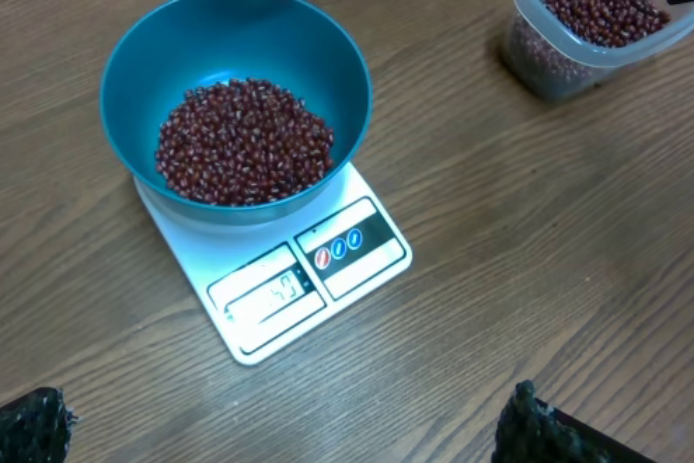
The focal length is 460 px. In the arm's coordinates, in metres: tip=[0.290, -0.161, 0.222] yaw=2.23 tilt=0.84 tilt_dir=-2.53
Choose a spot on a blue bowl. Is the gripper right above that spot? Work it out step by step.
Blue bowl: at (202, 41)
Going straight down, the gripper lands at: (273, 431)
Error right in the picture ≈ -0.058 m
Error up in the picture ≈ 0.264 m
Picture right, in the arm's axes = (cos(yaw), sin(yaw)) = (cos(2.23), sin(2.23)) = (-0.612, 0.790)
Picture up, in the arm's axes = (-sin(yaw), cos(yaw)) = (-0.790, -0.612)
Move = error right * picture right + error up * picture up = -0.058 * (-0.612, 0.790) + 0.264 * (-0.790, -0.612) = (-0.173, -0.207) m
New position = tip + move = (0.290, -0.161) + (-0.173, -0.207) = (0.117, -0.368) m
Length of the move = sqrt((-0.173)^2 + (-0.207)^2) = 0.270 m
Lined up (within 0.02 m)? 0.270 >= 0.02, so no
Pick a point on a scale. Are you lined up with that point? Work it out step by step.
Scale: at (278, 272)
Going straight down, the gripper lands at: (273, 431)
Error right in the picture ≈ 0.001 m
Error up in the picture ≈ 0.106 m
Picture right, in the arm's axes = (cos(yaw), sin(yaw)) = (cos(2.23), sin(2.23)) = (-0.612, 0.790)
Picture up, in the arm's axes = (-sin(yaw), cos(yaw)) = (-0.790, -0.612)
Move = error right * picture right + error up * picture up = 0.001 * (-0.612, 0.790) + 0.106 * (-0.790, -0.612) = (-0.084, -0.064) m
New position = tip + move = (0.290, -0.161) + (-0.084, -0.064) = (0.206, -0.225) m
Length of the move = sqrt((-0.084)^2 + (-0.064)^2) = 0.106 m
Lined up (within 0.02 m)? 0.106 >= 0.02, so no
